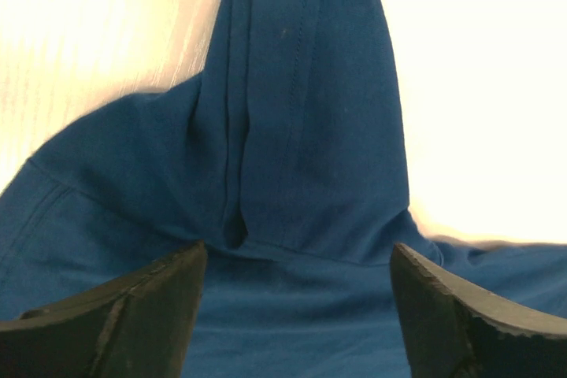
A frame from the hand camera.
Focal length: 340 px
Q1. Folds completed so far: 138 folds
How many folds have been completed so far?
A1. So far, 138 folds have been completed.

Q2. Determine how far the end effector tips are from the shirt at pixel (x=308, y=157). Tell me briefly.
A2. 4.2 cm from the fingertips.

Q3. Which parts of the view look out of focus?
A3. The dark shapes at the bottom

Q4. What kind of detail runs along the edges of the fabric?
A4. Lines of stitching

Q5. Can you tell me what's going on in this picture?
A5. A navy blue garment or piece of fabric lies partly folded on a pale surface, with two dark gripper fingers at the bottom of the view.

